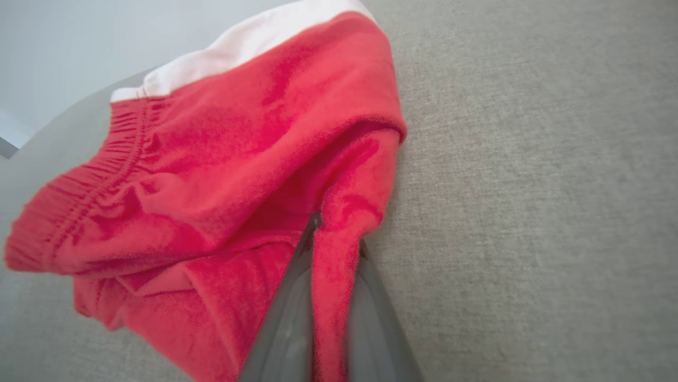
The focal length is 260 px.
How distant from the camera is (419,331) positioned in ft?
0.271

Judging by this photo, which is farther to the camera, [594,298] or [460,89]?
[460,89]

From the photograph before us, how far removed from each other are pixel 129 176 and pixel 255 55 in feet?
0.269

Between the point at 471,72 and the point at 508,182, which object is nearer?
the point at 508,182

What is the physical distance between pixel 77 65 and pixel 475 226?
3.019ft

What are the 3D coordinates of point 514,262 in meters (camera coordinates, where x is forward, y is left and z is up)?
(0.084, -0.057, -0.017)

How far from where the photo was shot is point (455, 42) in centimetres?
15.6

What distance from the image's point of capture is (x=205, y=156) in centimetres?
11.6

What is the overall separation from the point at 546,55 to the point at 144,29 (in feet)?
2.368

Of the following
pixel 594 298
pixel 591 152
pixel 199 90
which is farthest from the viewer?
pixel 199 90

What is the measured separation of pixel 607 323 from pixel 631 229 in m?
0.032

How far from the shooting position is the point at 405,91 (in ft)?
0.466

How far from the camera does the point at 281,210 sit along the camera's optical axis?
0.107 metres

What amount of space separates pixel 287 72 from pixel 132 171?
8.5 centimetres

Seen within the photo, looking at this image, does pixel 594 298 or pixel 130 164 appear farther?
pixel 130 164

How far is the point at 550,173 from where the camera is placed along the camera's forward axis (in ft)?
0.314

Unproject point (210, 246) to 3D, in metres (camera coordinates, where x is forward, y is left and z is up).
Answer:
(0.105, 0.053, -0.014)

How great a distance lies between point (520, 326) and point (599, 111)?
0.317 ft

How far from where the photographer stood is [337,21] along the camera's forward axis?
0.119 metres

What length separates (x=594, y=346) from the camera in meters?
0.068

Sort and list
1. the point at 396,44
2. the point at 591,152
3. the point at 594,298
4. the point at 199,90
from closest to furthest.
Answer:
the point at 594,298
the point at 591,152
the point at 199,90
the point at 396,44

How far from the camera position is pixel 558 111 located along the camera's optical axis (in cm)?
10.8

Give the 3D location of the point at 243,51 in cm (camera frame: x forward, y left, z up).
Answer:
(12.7, 4.8, 7.9)
